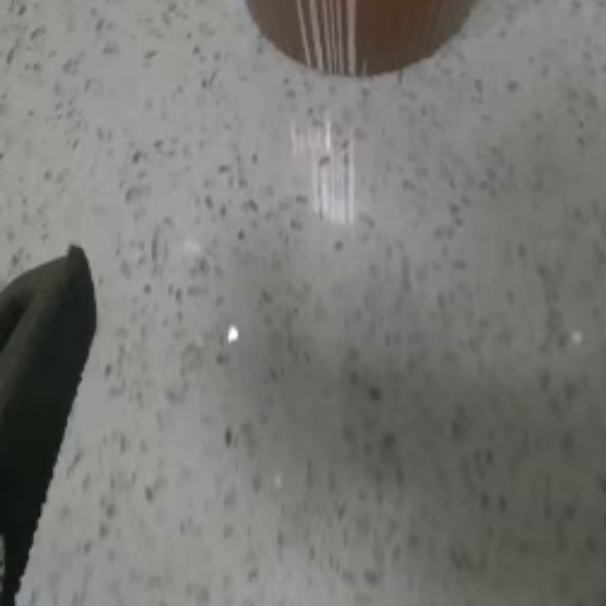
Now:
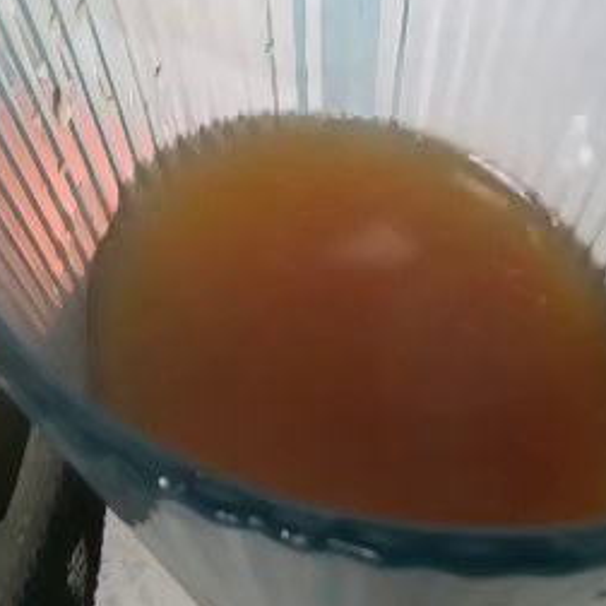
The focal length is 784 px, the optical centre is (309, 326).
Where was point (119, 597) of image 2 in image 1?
out of view
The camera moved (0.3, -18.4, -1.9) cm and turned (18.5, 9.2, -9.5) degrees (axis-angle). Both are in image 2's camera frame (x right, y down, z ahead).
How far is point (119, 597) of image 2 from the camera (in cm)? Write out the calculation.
In image 1: out of view, so can't triangulate
Estimated depth ≈ 29.8 cm
